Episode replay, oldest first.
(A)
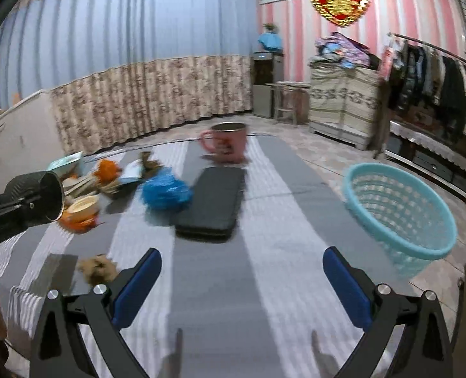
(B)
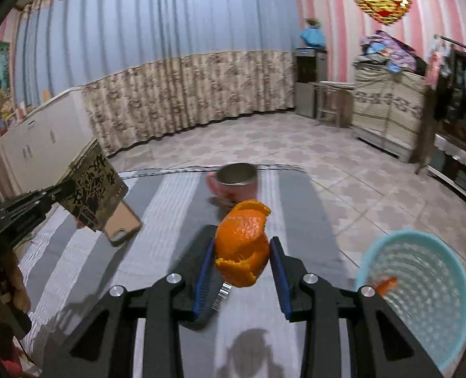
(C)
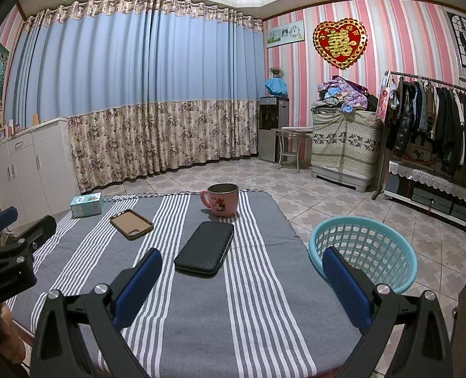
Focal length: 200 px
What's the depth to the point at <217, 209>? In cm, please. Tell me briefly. Estimated at 47.7 centimetres.
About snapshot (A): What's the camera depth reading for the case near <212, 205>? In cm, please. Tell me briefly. 25.6 centimetres, roughly.
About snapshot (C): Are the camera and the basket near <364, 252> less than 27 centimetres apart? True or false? False.
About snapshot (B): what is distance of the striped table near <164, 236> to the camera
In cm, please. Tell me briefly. Approximately 31.1 centimetres.
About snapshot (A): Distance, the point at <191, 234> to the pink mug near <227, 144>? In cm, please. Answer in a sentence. I get 19.6 centimetres.
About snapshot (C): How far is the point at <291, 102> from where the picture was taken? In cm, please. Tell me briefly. 273.3 centimetres from the camera.
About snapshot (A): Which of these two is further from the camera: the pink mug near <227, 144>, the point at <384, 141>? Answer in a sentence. I think the point at <384, 141>.
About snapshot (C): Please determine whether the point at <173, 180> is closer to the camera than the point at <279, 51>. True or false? True.
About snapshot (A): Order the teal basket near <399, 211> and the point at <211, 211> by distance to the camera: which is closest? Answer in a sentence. I'd say the point at <211, 211>.
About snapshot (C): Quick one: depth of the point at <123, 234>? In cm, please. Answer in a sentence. The point at <123, 234> sits about 40.6 centimetres away.
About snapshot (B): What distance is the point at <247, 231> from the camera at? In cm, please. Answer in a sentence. It's about 10.2 centimetres away.
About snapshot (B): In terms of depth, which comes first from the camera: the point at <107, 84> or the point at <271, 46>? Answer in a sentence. That would be the point at <107, 84>.
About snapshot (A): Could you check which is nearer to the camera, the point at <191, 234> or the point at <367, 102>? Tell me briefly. Going with the point at <191, 234>.
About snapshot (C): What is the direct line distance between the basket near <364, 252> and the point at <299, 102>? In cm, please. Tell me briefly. roughly 274.4 centimetres
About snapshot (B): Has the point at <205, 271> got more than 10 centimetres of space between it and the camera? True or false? False.
